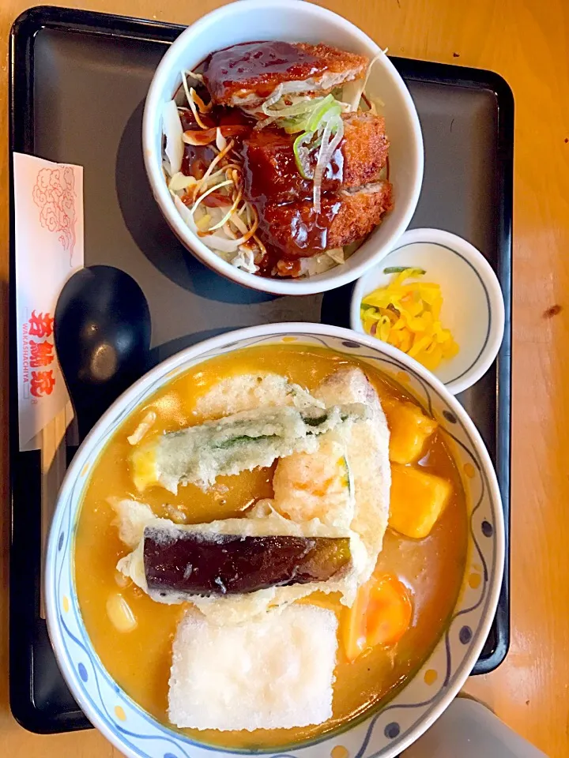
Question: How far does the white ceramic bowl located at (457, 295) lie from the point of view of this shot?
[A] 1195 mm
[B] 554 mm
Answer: [B] 554 mm

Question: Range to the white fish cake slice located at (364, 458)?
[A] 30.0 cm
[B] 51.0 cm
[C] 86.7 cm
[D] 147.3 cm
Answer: [B] 51.0 cm

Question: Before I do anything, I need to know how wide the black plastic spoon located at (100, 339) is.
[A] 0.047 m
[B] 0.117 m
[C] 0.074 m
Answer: [A] 0.047 m

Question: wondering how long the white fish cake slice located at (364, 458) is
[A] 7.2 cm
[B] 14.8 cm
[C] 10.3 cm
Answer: [C] 10.3 cm

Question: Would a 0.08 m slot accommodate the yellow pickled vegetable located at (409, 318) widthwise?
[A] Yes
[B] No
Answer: [A] Yes

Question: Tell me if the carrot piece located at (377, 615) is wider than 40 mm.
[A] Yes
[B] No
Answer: [B] No

